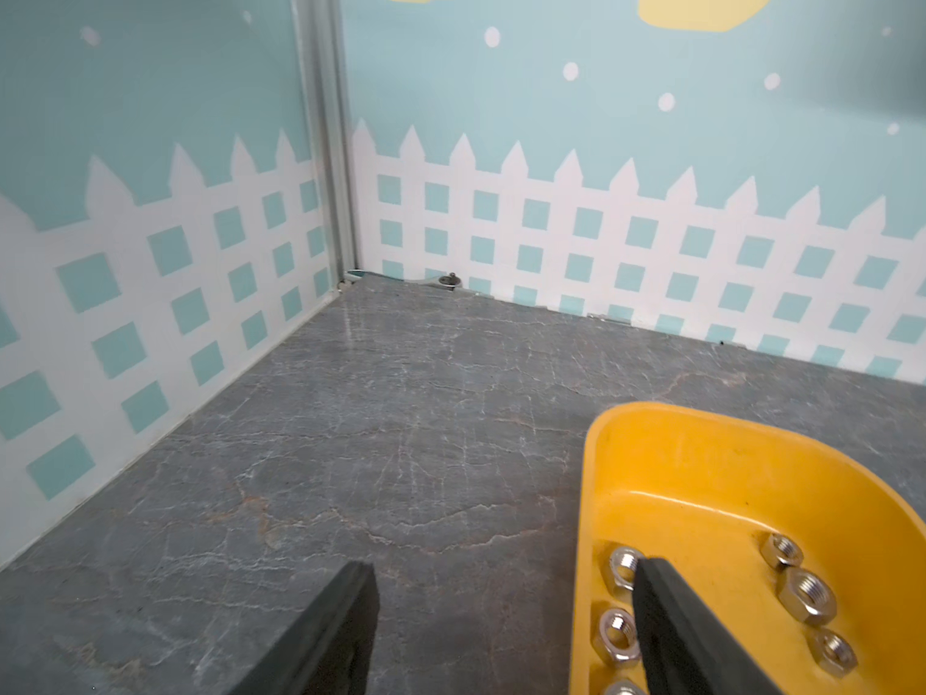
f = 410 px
> What advance is still needed to bring the fingertips level with the small shiny silver metal nuts near [806, 595]?
about 3.1in
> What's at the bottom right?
A tray holding metal nuts
> To aim the TCP right at the small shiny silver metal nuts near [806, 595], is that up or down in the image?
down
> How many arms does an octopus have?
An octopus has eight arms.
> Test item: indicate whether the shallow yellow-orange plastic tray near [731, 444] is located left or right of the gripper.
right
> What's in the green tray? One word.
Nuts (the tray is yellow-orange, not green).
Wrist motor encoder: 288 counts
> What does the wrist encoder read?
The wrist motor encoder reads 288 counts.
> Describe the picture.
A gripper is over a dark, marble-patterned surface beside a yellow-orange tray of metal nuts, with walls showing a white picket fence behind.
> Would you say the small shiny silver metal nuts near [806, 595] is left or right of the gripper?
right
